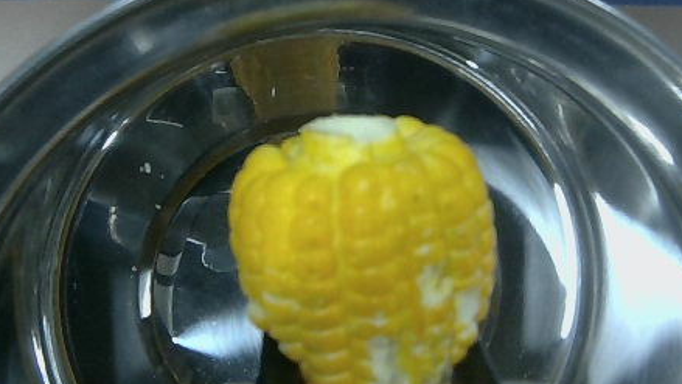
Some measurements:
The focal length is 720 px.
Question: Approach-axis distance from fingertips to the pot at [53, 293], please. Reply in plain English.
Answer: For the fingertips to be even with the pot at [53, 293], the arm must advance 70 millimeters.

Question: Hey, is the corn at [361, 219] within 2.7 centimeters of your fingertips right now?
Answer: no

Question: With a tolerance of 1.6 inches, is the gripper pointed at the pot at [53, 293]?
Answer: no

